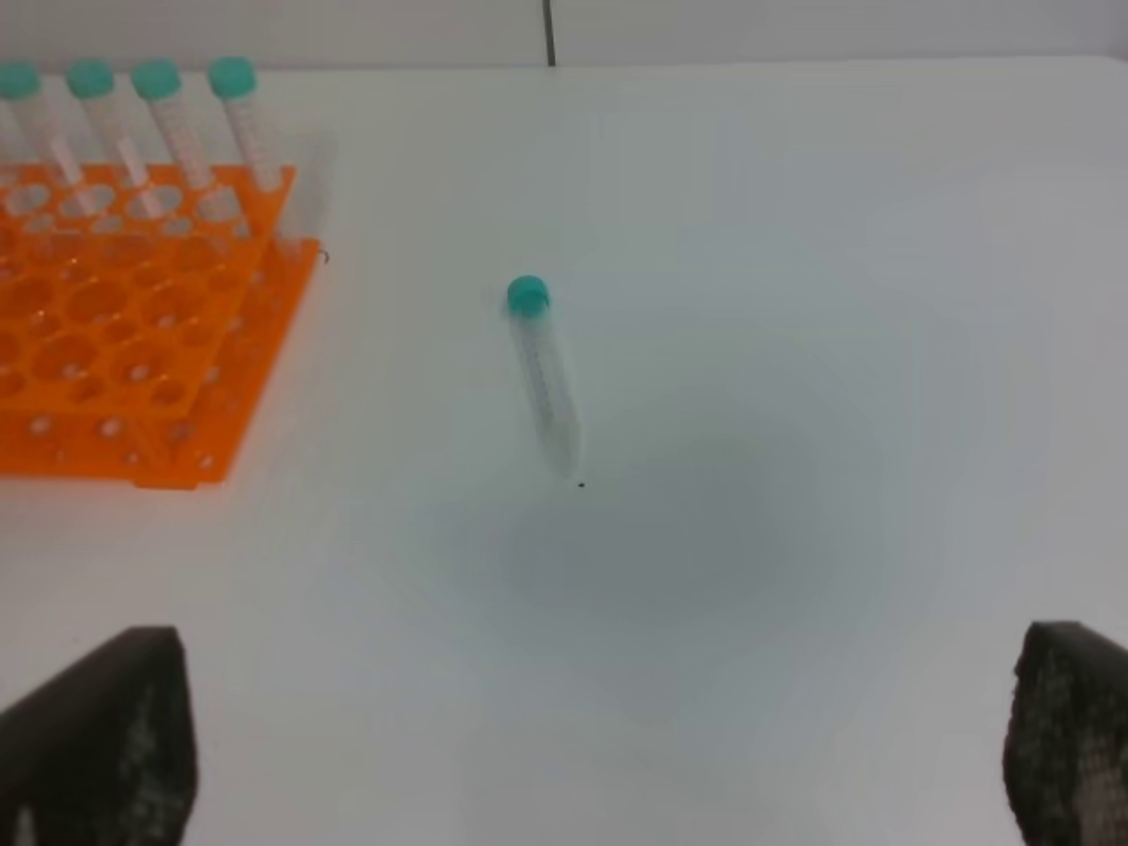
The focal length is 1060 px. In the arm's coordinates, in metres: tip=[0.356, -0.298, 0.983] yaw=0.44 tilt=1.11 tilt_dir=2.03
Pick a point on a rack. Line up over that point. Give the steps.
Rack: pixel (122, 333)
Going straight down, the gripper lands: below the image
Offset right in the image ≈ -0.218 m
Offset up in the image ≈ 0.309 m
Image right, in the arm's axes = (cos(yaw), sin(yaw)) = (cos(0.44), sin(0.44)) = (0.905, 0.426)
Image up, in the arm's axes = (-sin(yaw), cos(yaw)) = (-0.426, 0.905)
Move = offset right × image right + offset up × image up = -0.218 × (0.905, 0.426) + 0.309 × (-0.426, 0.905) = (-0.329, 0.187) m
Goal = tip + move = (0.356, -0.298) + (-0.329, 0.187) = (0.027, -0.111) m
Distance to move = √((-0.329)² + 0.187²) = 0.378 m
Lined up before moving (within 0.02 m)? 0.378 ≥ 0.02, so no
